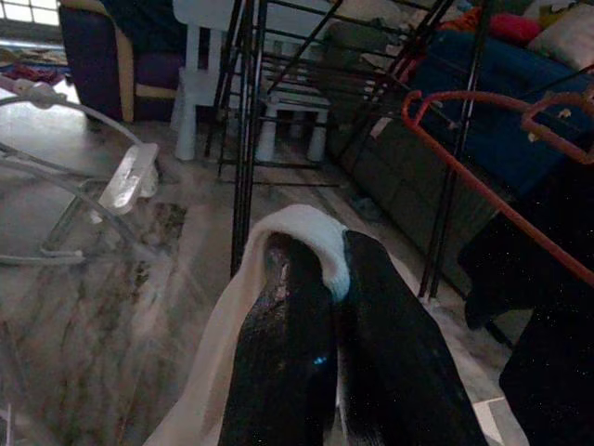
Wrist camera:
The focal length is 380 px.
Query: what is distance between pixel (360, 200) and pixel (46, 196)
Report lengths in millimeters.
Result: Somewhere around 1007 millimeters.
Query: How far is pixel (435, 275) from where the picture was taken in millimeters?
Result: It's 1012 millimeters away.
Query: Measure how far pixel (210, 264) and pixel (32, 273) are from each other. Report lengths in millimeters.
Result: Estimated: 405 millimeters.
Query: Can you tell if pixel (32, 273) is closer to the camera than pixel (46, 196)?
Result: yep
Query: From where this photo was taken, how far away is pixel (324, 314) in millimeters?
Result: It's roughly 63 millimeters from the lens.
